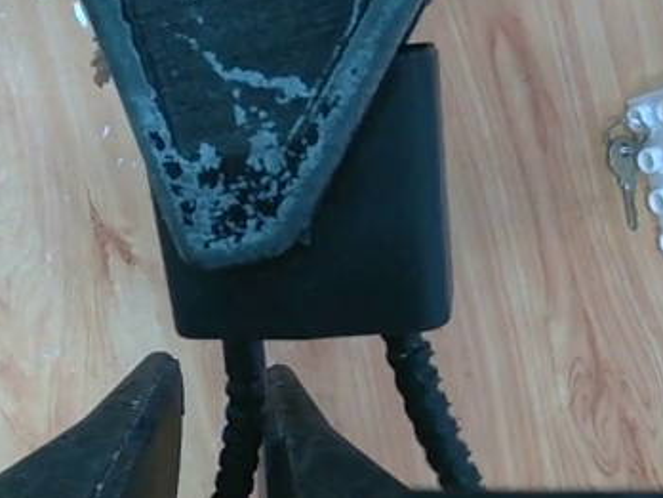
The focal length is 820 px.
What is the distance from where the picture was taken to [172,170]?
8.0 centimetres

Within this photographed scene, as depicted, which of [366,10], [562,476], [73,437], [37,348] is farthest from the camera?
[562,476]

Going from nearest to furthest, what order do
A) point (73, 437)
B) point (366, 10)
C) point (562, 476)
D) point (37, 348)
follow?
point (366, 10) → point (73, 437) → point (37, 348) → point (562, 476)

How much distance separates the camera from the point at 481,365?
0.302 m

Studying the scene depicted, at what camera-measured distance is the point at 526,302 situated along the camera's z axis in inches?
12.14

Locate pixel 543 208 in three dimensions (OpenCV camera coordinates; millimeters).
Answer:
(77, -14, 312)

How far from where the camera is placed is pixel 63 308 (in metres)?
0.256

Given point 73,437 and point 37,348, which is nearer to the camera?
point 73,437

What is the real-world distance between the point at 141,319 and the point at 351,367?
7.5 cm

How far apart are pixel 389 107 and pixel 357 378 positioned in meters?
0.211

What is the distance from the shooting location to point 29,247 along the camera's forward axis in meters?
0.253

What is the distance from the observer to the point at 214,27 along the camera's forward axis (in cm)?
7.5

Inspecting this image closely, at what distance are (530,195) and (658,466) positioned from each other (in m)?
0.117

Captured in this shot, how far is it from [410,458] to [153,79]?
238mm

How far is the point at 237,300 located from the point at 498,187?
227 mm

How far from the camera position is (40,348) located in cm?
25.3

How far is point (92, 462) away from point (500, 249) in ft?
0.765

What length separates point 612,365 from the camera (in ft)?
1.047

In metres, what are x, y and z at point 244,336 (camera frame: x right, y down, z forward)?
(-0.010, 0.010, 0.094)

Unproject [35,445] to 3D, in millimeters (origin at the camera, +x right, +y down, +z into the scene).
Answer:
(-95, 63, 252)

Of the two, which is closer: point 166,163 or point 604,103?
point 166,163

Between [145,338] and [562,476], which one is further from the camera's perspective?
[562,476]

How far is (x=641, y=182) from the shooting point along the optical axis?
12.76 inches
